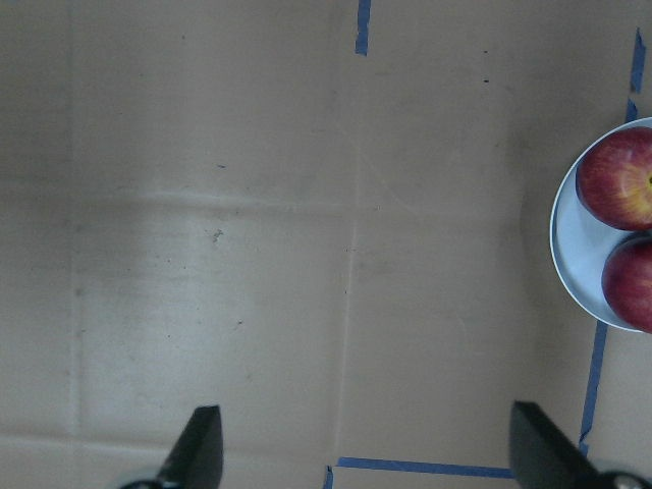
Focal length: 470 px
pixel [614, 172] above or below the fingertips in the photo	above
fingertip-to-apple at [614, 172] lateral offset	7.7 inches to the right
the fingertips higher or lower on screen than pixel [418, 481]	higher
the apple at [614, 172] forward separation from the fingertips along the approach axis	7.8 inches
